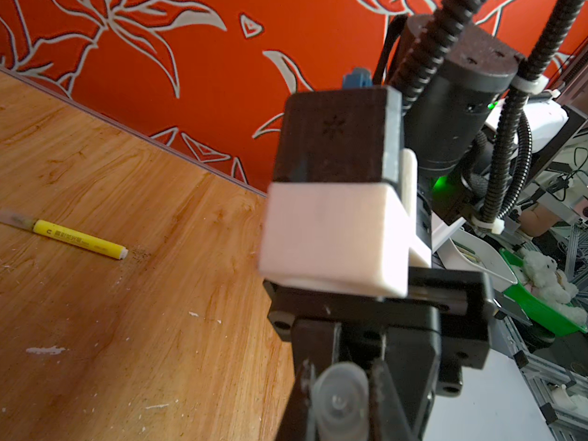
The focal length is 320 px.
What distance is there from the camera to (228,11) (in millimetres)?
565

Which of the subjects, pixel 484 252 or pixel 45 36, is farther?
pixel 484 252

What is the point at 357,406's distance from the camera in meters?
0.078

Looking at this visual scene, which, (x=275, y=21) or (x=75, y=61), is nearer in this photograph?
(x=275, y=21)

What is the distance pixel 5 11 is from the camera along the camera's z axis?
2.017 ft

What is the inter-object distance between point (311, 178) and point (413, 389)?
0.084 m

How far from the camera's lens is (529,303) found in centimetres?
106.8

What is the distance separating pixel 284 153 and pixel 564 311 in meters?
1.456

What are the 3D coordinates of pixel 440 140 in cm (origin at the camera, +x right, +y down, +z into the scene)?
(7.4, -3.8, 14.8)

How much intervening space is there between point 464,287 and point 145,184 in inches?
21.15

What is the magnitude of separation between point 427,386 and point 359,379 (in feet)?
0.143

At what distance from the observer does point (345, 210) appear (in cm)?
6.7

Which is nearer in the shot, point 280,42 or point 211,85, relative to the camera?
point 280,42

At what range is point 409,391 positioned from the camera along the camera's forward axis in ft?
0.361

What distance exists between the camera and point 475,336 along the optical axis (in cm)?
12.7

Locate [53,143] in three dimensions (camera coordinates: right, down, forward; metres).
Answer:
(-0.358, -0.112, 0.530)

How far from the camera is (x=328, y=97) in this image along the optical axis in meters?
0.076
